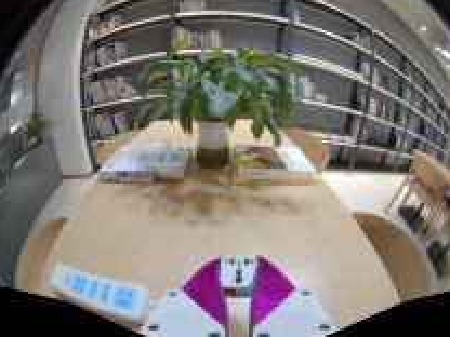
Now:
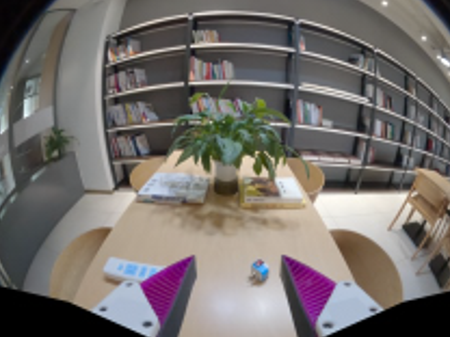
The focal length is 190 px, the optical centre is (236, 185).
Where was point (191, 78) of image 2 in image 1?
[174, 48]
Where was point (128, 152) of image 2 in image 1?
[107, 131]
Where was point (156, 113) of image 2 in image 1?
[135, 87]
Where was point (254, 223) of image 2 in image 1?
[254, 205]
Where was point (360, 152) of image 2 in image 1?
[353, 130]
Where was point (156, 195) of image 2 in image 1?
[122, 171]
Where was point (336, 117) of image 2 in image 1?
[330, 93]
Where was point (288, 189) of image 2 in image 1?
[295, 159]
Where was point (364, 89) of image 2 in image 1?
[359, 67]
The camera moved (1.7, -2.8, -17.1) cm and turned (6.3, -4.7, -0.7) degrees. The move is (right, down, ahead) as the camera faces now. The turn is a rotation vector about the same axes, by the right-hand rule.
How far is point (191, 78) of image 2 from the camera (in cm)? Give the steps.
In image 1: (174, 48)
Lens distortion: too large to triangulate
Depth ≈ 166.8 cm
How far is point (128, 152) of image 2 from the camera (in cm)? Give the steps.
In image 1: (107, 131)
Lens distortion: too large to triangulate
Depth ≈ 205.1 cm
